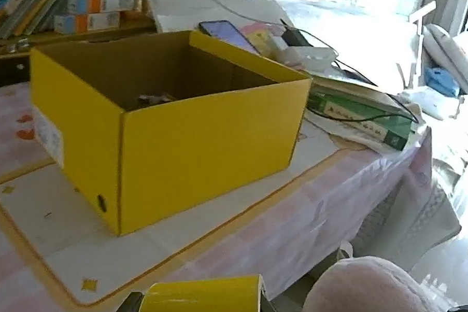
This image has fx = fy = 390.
1. If this photo were cropped to just its left half, would most of the cardboard box at 143,165 survive the crop?
yes
2. Would taping a card over the left half of the image leave the pink plush toy mostly uncovered?
yes
3. Placing a thin print of this photo face down on a lightbox and looking down through the paper, which side would the pink plush toy appear on: right or left?
left
